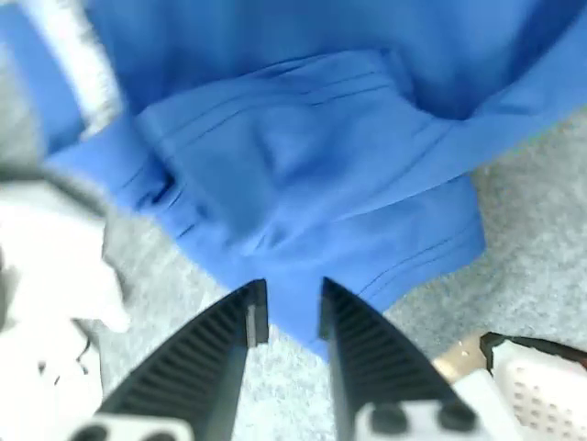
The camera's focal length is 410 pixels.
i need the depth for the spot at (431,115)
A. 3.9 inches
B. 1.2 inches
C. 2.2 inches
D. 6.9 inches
D
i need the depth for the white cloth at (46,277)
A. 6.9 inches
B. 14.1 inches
A
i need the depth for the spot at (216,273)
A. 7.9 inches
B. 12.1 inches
A
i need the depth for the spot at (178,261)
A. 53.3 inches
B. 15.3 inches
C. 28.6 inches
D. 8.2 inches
D
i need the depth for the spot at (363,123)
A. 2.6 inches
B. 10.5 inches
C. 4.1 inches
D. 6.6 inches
D
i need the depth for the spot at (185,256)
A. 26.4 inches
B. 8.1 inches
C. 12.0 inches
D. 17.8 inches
B
